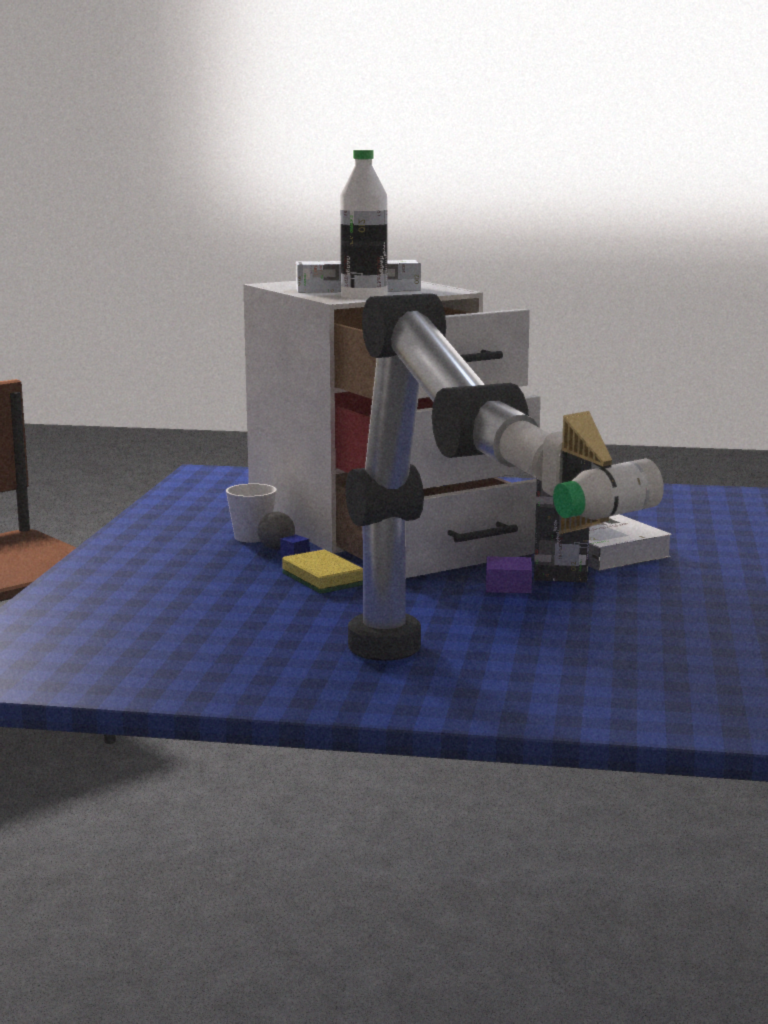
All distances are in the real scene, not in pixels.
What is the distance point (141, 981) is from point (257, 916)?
0.288 m

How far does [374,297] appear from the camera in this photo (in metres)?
1.600

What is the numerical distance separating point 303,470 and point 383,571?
0.510m

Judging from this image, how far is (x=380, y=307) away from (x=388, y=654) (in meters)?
0.424

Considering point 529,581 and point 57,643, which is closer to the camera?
point 57,643

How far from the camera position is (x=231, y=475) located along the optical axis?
103.36 inches

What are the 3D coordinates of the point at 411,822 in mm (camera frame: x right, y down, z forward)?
(60, 680, 3180)

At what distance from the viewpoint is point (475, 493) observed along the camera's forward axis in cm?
205.4

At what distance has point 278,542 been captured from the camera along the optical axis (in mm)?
2162

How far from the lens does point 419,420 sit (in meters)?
1.993

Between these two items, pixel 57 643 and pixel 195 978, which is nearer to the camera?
pixel 57 643

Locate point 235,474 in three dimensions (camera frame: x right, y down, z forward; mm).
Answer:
(-269, -68, 2632)

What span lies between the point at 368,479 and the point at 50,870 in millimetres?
1641

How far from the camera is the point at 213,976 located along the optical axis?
2618mm

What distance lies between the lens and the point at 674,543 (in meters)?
2.214

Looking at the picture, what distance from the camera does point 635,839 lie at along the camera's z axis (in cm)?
310.5

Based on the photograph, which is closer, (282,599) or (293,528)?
(282,599)
